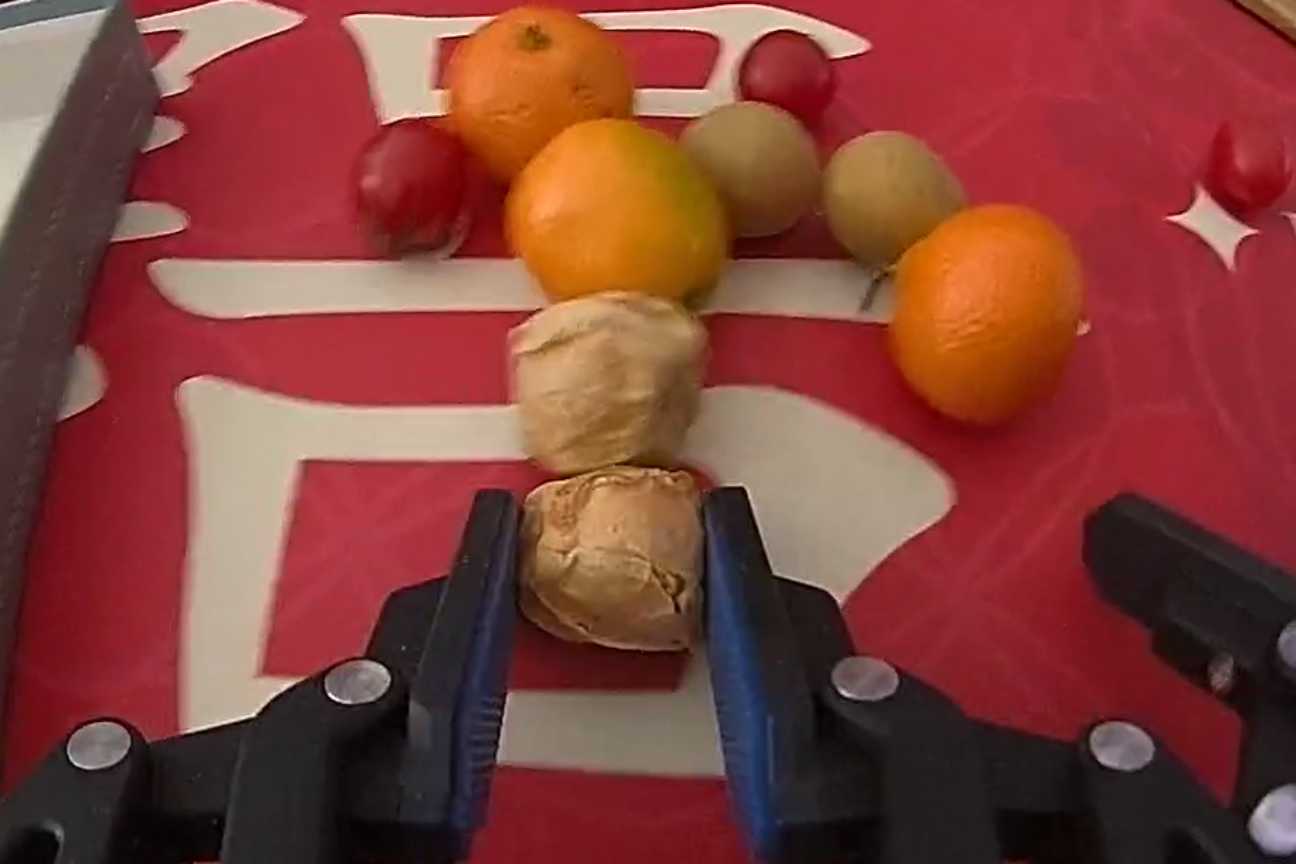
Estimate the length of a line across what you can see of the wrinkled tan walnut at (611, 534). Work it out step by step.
Actual span ≈ 2.4 cm
Edges: (605, 647), (615, 466)
Span in the image = √((615 − 605)² + (647 − 466)²) = 181 px
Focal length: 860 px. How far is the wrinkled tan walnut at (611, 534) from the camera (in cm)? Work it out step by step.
Depth = focal length × actual span ÷ span in the image = 860 × 2.4 ÷ 181 = 11.4 cm
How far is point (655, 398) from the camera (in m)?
0.119
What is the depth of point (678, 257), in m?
0.133
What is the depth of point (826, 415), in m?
0.141
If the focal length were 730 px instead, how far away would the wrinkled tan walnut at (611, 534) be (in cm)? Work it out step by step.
Depth = focal length × actual span ÷ span in the image = 730 × 2.4 ÷ 181 = 9.7 cm
